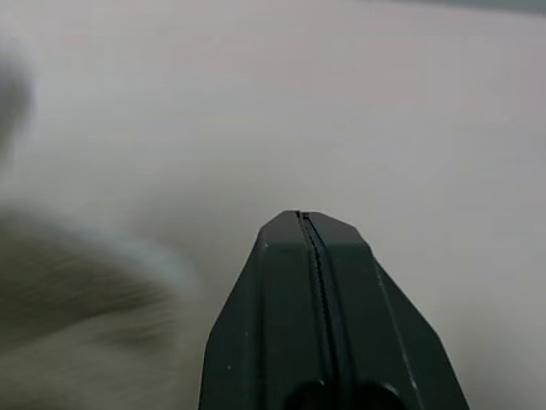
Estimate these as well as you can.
Could you estimate how far the point at <281, 280> is from the camera? No need to be exact.
=> Its depth is about 7 centimeters.
How far off is the point at <378, 314> from whoever took this picture? No need to be exact.
=> I'd estimate 7 centimeters.
Please report the distance between the lens and the point at <282, 245>. No need to be exact.
=> It's about 7 centimeters away.
